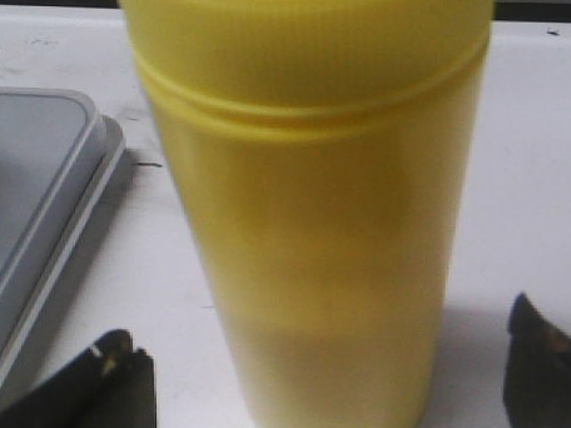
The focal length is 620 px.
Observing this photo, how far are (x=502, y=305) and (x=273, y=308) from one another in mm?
129

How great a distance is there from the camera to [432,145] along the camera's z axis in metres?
0.100

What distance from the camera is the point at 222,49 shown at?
0.083 meters

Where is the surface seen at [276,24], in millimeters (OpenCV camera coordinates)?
(-1, -24, 78)

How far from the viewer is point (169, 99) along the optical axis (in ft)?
0.323

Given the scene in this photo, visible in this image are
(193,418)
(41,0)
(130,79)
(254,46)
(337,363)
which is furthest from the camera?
(41,0)

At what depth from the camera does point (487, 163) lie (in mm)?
277

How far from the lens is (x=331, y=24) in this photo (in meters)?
0.078

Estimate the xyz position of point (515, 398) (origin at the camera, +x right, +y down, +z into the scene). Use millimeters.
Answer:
(41, 33, 109)

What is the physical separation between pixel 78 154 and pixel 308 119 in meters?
0.184

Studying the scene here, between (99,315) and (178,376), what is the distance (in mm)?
43

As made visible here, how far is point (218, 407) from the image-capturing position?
0.693 ft

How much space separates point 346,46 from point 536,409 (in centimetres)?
6.6

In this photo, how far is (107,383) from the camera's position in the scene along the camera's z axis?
0.096 meters

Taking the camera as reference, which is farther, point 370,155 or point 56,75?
point 56,75

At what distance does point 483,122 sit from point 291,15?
0.240m

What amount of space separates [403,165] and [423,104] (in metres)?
0.012

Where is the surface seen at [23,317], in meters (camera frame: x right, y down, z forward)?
(-0.089, 0.035, 0.217)

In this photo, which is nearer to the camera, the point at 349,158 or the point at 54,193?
the point at 349,158

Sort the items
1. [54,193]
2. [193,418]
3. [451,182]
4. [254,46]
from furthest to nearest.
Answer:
[54,193] > [193,418] > [451,182] > [254,46]

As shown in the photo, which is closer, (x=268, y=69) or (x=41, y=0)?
(x=268, y=69)

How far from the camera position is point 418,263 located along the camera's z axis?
12.3 cm

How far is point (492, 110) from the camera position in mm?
301
